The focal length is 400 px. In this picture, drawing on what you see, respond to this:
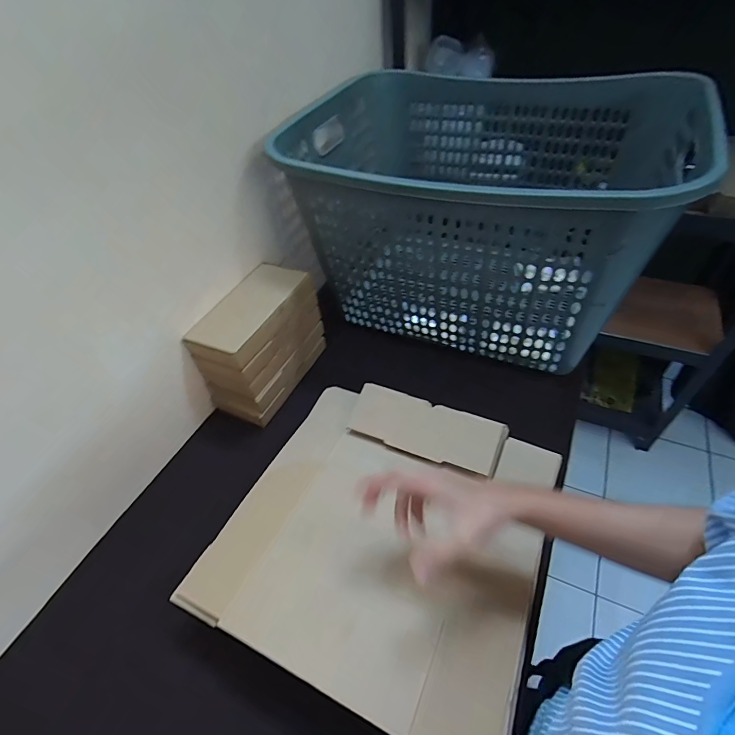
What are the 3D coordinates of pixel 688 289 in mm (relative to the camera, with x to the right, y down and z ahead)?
(950, -233, 1181)

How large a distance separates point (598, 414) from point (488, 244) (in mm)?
1090

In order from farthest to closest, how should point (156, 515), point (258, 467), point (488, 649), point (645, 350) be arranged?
point (645, 350) → point (258, 467) → point (156, 515) → point (488, 649)

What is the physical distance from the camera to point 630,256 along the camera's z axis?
46.7 cm

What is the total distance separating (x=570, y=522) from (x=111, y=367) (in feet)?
2.30

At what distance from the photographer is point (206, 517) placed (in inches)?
26.44

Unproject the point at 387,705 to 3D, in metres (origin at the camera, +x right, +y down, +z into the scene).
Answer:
(0.018, 0.292, 0.348)

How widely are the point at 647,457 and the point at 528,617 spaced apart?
1.27m

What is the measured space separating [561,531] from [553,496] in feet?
0.10

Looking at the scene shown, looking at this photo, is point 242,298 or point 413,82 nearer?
point 242,298

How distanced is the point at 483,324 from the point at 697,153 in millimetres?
430

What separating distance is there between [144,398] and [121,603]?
306 millimetres

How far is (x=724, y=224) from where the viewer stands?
80.8 cm

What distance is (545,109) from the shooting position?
2.306ft

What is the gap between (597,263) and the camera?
484 mm

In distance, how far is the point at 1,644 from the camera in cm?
47.8

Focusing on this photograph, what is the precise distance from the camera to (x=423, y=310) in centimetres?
65.4

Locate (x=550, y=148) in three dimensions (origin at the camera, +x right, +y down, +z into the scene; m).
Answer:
(0.337, -0.404, 0.737)

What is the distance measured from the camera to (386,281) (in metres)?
0.64

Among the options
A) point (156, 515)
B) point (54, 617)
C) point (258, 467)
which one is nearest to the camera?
point (54, 617)

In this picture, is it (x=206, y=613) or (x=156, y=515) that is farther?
(x=156, y=515)

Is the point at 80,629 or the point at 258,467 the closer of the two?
the point at 80,629

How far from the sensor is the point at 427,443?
0.54m
